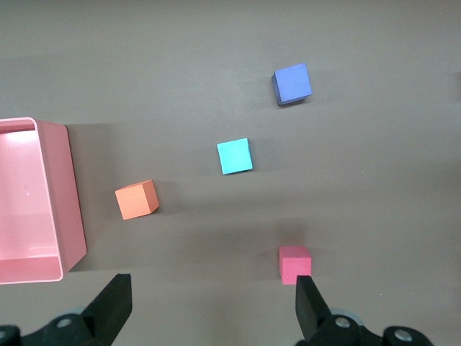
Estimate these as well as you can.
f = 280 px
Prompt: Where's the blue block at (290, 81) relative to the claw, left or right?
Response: Right.

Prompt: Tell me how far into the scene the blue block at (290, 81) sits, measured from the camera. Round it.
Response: About 51 cm.

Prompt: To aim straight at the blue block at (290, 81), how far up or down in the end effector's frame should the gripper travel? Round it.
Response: Up 21 cm.

